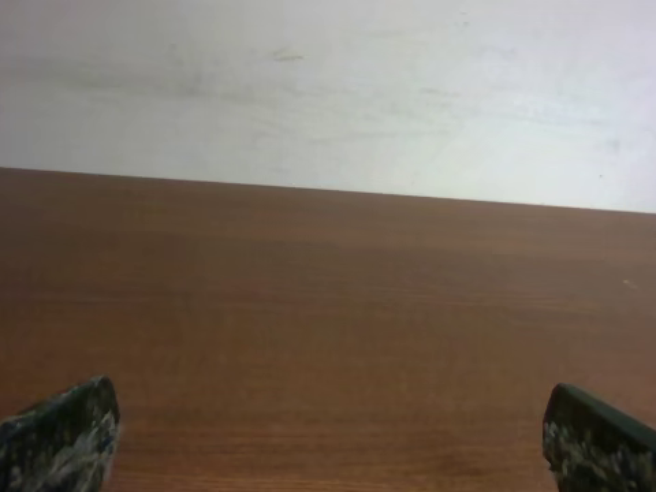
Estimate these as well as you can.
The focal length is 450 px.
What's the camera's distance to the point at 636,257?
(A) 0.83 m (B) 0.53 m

B

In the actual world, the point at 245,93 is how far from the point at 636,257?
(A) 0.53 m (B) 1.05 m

A

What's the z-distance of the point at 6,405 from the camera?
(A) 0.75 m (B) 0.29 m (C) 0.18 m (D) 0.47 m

B

